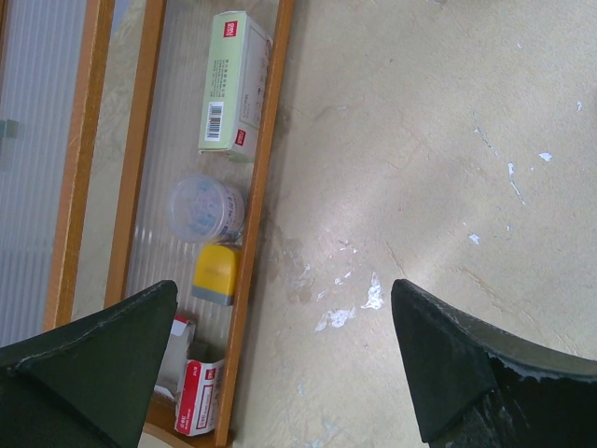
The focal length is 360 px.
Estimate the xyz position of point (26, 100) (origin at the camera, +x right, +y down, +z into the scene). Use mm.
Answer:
(-196, -90, 254)

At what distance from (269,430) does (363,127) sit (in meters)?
0.283

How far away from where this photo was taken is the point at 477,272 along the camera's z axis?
0.260 meters

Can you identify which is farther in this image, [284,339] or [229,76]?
[284,339]

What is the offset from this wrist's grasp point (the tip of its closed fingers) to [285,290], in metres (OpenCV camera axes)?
(-0.007, 0.032, 0.180)

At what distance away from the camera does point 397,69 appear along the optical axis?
0.291 metres

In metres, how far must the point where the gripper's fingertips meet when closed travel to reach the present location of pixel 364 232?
0.162

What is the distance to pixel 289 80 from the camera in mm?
335

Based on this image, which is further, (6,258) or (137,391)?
(6,258)

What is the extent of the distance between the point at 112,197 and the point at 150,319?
1.232ft

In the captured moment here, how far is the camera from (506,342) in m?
0.083

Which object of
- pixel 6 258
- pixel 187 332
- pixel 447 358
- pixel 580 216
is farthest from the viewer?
pixel 187 332

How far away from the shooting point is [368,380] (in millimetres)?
291

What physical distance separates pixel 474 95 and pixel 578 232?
0.118m

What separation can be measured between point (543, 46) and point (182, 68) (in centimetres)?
33.6

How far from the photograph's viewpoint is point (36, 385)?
0.227 ft

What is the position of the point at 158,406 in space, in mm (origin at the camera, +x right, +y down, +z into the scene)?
(-149, 183, 368)

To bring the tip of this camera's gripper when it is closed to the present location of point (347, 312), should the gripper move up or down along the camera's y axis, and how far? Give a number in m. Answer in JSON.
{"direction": "down", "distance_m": 0.046}

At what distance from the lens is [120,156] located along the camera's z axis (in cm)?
43.6

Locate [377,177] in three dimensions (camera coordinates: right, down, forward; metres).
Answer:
(0.060, -0.040, 0.295)

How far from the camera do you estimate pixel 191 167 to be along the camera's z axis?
0.384 metres

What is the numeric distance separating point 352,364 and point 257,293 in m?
0.106

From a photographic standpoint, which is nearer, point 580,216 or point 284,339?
point 580,216

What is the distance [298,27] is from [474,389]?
1.113 feet

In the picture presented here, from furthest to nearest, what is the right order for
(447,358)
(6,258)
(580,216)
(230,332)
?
(230,332) > (6,258) > (580,216) > (447,358)

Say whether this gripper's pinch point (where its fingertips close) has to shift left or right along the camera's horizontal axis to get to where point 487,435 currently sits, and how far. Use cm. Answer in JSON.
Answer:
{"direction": "right", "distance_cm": 4.6}

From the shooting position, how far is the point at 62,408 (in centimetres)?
7.7
